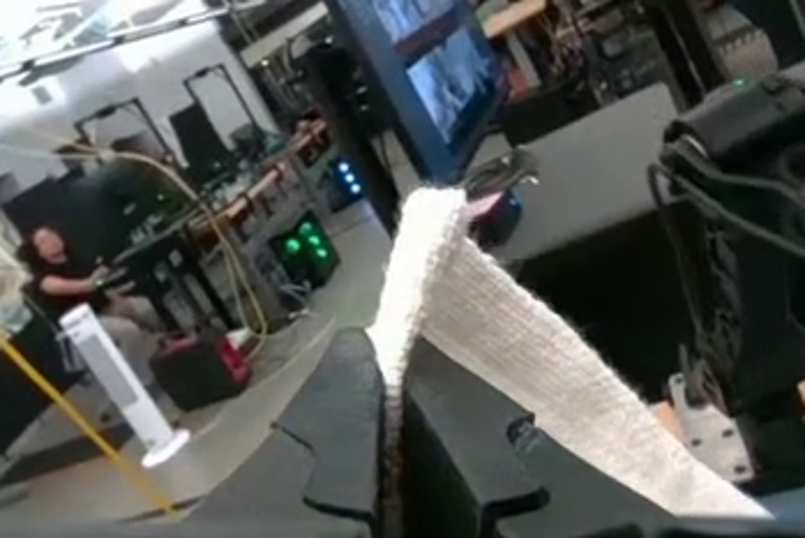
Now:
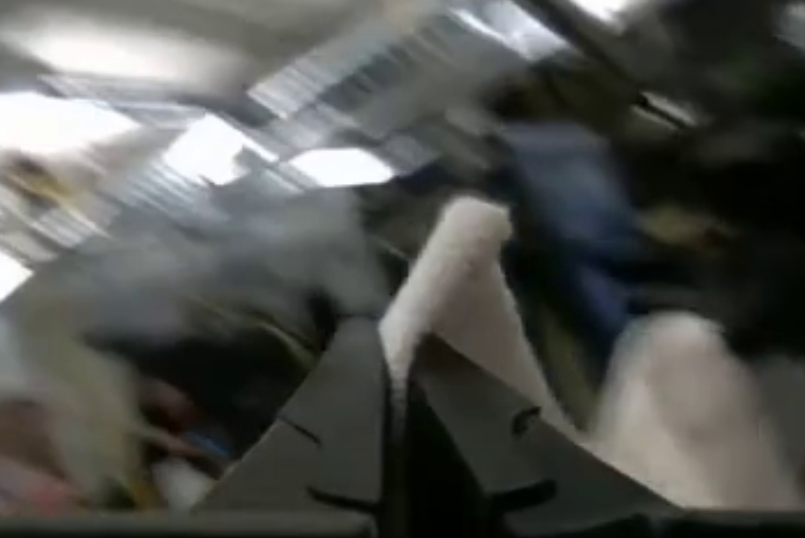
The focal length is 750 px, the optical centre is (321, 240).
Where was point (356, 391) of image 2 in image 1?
on the gripper
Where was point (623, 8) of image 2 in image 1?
out of view
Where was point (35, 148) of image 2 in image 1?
out of view
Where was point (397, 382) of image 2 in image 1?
on the gripper
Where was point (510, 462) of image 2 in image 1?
on the gripper
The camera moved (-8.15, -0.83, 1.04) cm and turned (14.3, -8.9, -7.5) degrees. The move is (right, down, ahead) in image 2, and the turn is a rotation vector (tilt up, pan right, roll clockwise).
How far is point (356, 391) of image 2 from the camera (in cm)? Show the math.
Same point in image 1: it moves with the camera, so can't triangulate
Estimated depth ≈ 8.1 cm
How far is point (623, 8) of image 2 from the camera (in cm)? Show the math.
Same point in image 1: out of view, so can't triangulate
Estimated depth ≈ 369.4 cm
